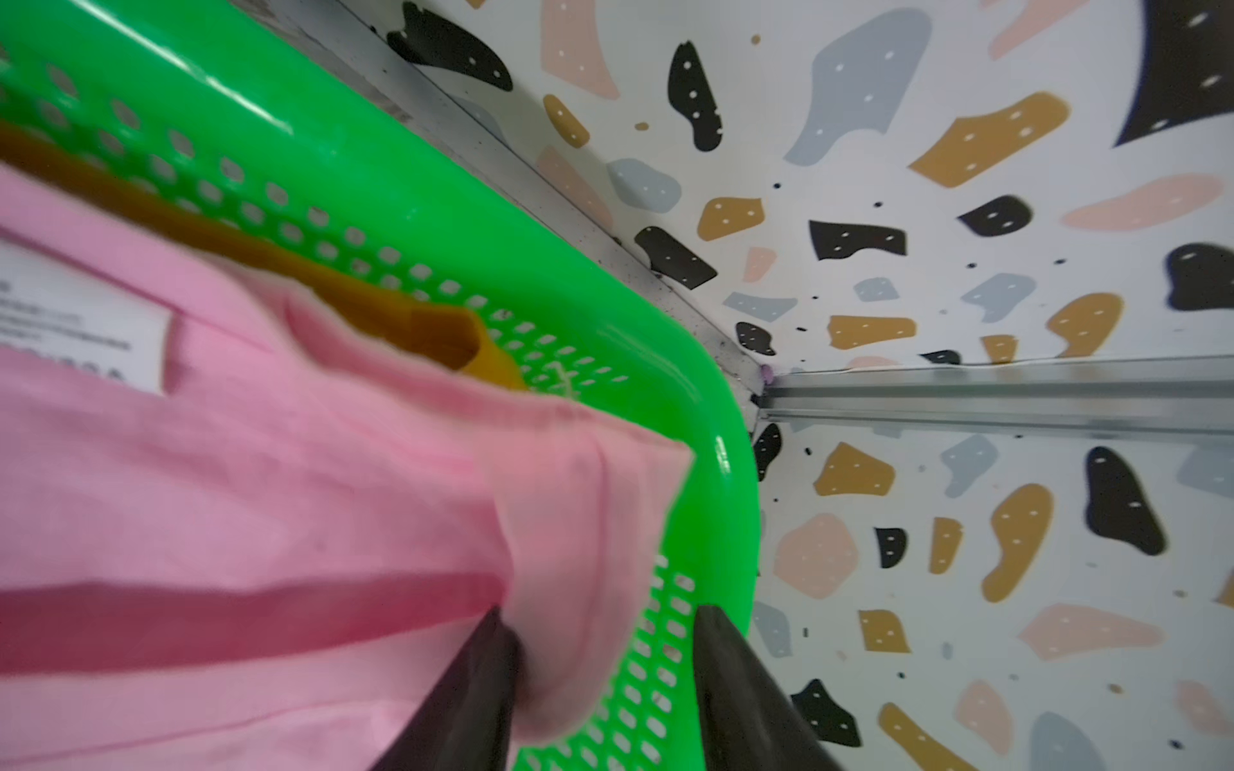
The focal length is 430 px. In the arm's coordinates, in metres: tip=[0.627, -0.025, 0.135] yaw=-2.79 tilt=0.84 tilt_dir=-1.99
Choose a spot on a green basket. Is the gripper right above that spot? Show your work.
Green basket: at (164, 89)
Where the gripper would land: (611, 630)
Error right in the picture: about -0.079 m
Error up in the picture: about 0.092 m
Picture right, in the arm's axes = (cos(yaw), sin(yaw)) = (cos(-2.79), sin(-2.79)) = (-0.939, -0.344)
Picture up, in the arm's axes = (-sin(yaw), cos(yaw)) = (0.344, -0.939)
Move = error right * picture right + error up * picture up = -0.079 * (-0.939, -0.344) + 0.092 * (0.344, -0.939) = (0.106, -0.059) m
New position = tip + move = (0.627, -0.025) + (0.106, -0.059) = (0.733, -0.084) m
Length of the move = sqrt(0.106^2 + (-0.059)^2) = 0.121 m
Lined up (within 0.02 m)? 0.121 >= 0.02, so no
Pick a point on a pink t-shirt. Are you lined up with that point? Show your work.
Pink t-shirt: at (267, 536)
Where the gripper would land: (611, 630)
Error right in the picture: about -0.061 m
Error up in the picture: about 0.019 m
Picture right, in the arm's axes = (cos(yaw), sin(yaw)) = (cos(-2.79), sin(-2.79)) = (-0.939, -0.344)
Picture up, in the arm's axes = (-sin(yaw), cos(yaw)) = (0.344, -0.939)
Move = error right * picture right + error up * picture up = -0.061 * (-0.939, -0.344) + 0.019 * (0.344, -0.939) = (0.064, 0.003) m
New position = tip + move = (0.627, -0.025) + (0.064, 0.003) = (0.691, -0.022) m
Length of the move = sqrt(0.064^2 + 0.003^2) = 0.064 m
Lined up (within 0.02 m)? 0.064 >= 0.02, so no
